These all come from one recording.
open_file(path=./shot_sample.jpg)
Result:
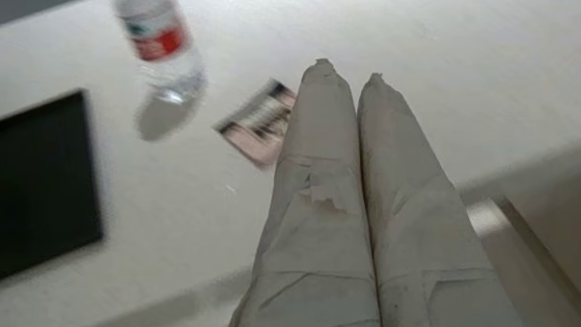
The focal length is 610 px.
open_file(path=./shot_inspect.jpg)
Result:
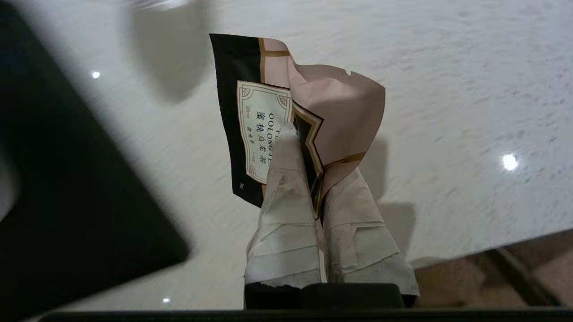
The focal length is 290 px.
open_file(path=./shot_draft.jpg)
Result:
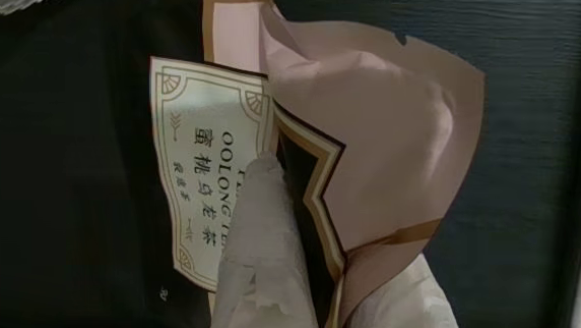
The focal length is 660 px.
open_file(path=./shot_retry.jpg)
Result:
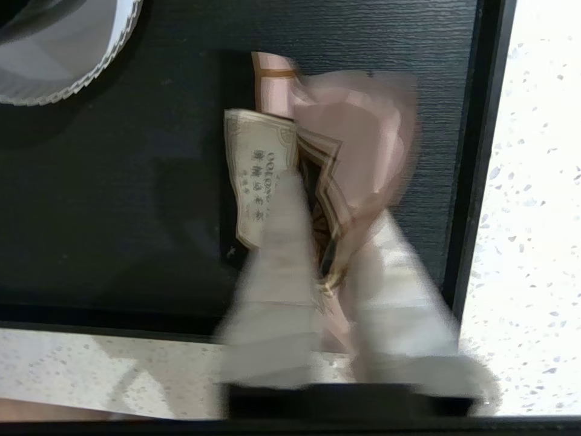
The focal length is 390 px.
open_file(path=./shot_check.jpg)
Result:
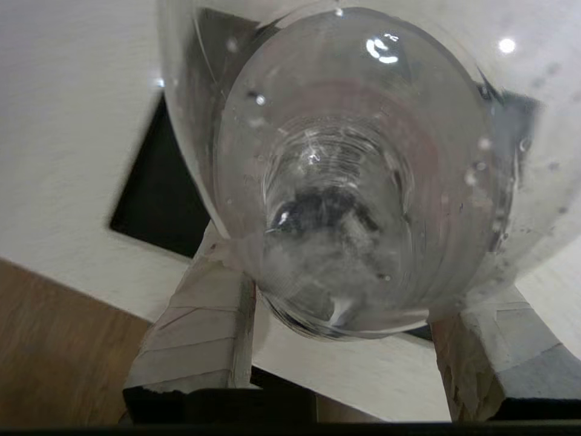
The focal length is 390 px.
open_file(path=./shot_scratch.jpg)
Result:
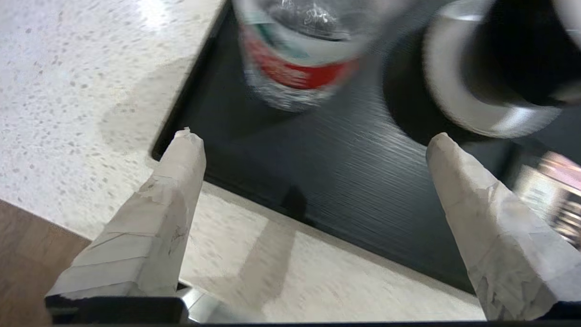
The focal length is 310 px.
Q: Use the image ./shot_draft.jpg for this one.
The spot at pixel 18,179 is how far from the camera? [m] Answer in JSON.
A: {"answer_m": 0.198}
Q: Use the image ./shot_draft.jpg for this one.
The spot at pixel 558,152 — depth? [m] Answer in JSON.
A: {"answer_m": 0.169}
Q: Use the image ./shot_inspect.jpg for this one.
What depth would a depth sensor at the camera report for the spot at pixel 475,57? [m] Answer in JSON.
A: {"answer_m": 0.169}
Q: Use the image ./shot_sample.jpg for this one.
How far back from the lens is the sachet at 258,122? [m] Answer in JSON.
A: {"answer_m": 0.646}
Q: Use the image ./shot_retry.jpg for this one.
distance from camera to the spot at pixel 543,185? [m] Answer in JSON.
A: {"answer_m": 0.140}
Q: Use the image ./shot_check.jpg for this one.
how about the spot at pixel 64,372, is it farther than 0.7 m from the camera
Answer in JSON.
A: {"answer": true}
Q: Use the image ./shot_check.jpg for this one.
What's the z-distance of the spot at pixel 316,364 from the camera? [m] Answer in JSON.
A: {"answer_m": 0.354}
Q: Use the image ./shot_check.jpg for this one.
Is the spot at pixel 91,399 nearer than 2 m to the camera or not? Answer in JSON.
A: {"answer": true}
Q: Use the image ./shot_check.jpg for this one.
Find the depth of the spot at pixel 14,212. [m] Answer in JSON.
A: {"answer_m": 0.411}
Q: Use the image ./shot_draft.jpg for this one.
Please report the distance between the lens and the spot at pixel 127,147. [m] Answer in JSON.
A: {"answer_m": 0.190}
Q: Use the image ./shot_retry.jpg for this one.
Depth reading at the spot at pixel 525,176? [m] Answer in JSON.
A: {"answer_m": 0.140}
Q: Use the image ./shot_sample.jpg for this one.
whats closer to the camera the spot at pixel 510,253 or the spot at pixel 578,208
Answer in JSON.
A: {"answer": "spot at pixel 578,208"}
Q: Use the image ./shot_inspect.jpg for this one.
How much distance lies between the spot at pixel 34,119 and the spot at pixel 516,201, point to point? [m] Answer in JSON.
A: {"answer_m": 0.374}
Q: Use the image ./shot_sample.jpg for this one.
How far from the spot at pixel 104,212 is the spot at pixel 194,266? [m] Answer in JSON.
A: {"answer_m": 0.128}
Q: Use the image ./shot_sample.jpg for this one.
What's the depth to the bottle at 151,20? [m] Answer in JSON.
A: {"answer_m": 0.634}
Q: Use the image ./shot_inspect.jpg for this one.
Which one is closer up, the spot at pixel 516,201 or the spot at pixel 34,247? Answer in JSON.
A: {"answer": "spot at pixel 516,201"}
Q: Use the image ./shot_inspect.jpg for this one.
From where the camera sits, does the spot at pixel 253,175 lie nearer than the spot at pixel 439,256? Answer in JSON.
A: {"answer": true}
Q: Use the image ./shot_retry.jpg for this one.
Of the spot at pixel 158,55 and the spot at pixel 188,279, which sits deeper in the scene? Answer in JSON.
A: {"answer": "spot at pixel 188,279"}
